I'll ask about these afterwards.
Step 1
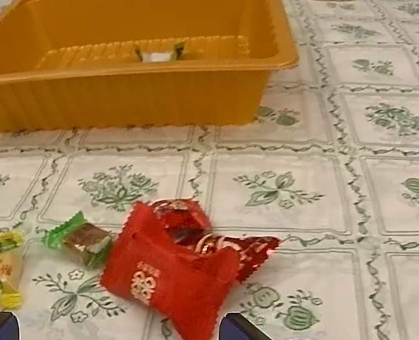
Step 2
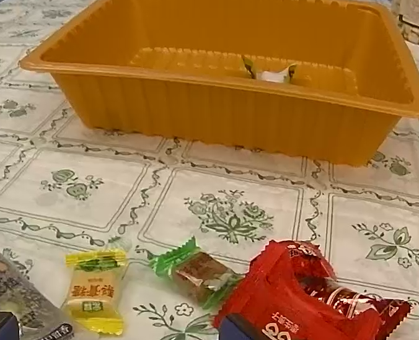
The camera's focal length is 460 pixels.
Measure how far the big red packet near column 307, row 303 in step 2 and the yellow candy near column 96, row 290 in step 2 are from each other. 3.7 inches.
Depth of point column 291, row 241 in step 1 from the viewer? 9.7 inches.
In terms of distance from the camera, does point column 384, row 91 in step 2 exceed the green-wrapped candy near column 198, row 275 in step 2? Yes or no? Yes.
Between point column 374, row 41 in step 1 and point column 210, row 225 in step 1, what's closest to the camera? Point column 210, row 225 in step 1.
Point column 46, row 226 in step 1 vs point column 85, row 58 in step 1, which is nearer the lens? Point column 46, row 226 in step 1.
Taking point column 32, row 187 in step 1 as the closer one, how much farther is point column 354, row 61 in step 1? 4.8 inches.
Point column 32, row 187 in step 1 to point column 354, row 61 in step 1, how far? 12.1 inches.
